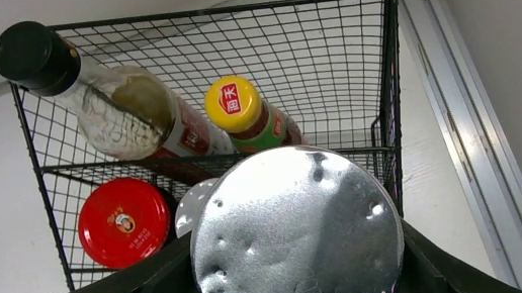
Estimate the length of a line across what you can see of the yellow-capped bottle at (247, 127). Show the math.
Physical size ≈ 3.6 cm
Opposite edges: (233, 143), (269, 103)
Size in pixels = √((269 - 233)² + (143 - 103)²) = 54 px
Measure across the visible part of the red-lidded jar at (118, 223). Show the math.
Physical size ≈ 7.0 cm
Opposite edges: (80, 242), (170, 198)
Size in pixels = √((170 - 80)² + (242 - 198)²) = 100 px
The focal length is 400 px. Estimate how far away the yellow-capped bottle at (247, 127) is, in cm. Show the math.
Depth = focal length · physical size / size in pixels = 400 · 3.6 / 54 = 26.7 cm
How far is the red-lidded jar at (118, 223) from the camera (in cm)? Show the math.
Depth = focal length · physical size / size in pixels = 400 · 7.0 / 100 = 28.0 cm
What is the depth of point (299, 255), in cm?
10.2
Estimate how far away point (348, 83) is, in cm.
46.9
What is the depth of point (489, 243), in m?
0.42
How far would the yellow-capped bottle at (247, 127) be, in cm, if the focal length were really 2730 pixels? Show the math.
Depth = focal length · physical size / size in pixels = 2730 · 3.6 / 54 = 182.0 cm
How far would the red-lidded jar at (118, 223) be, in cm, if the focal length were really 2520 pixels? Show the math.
Depth = focal length · physical size / size in pixels = 2520 · 7.0 / 100 = 176.4 cm
